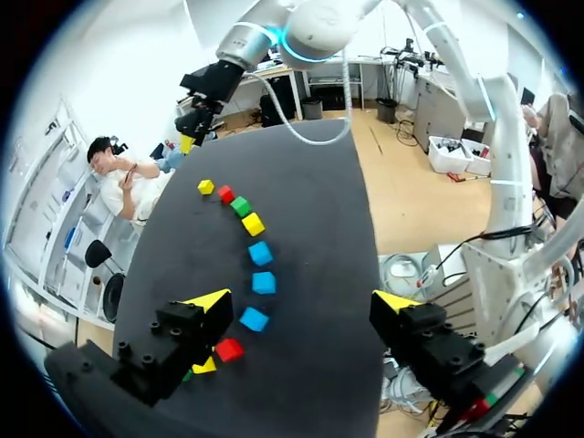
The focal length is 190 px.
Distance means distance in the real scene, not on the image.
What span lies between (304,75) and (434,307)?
2.591m

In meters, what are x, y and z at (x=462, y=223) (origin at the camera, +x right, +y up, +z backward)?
(1.221, 0.002, -1.073)

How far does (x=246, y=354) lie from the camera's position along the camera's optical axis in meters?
0.262

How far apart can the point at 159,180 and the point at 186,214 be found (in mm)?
1039

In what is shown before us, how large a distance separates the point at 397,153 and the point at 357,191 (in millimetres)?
1543

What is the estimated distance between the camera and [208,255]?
0.389 m

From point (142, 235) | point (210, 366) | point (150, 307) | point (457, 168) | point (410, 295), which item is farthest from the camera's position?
point (457, 168)

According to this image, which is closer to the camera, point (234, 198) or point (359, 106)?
point (234, 198)

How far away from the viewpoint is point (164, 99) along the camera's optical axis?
5.564ft

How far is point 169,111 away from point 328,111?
221.5 cm

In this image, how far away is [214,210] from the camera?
0.465 metres

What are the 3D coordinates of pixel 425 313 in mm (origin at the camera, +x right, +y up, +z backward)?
(54, -39, -63)

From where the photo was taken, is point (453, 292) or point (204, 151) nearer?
point (453, 292)

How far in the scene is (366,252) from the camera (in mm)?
333

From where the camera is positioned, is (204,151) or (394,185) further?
(394,185)

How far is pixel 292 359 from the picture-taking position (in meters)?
0.250

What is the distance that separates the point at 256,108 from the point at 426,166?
2.619 metres

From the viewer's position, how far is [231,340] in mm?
261

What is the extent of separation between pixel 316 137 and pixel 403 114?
2.345 metres

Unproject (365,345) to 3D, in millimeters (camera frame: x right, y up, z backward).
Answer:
(101, -191, -244)

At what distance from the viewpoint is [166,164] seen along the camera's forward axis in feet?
5.350

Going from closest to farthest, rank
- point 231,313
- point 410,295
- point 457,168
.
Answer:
point 231,313, point 410,295, point 457,168

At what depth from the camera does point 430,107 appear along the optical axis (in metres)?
1.200
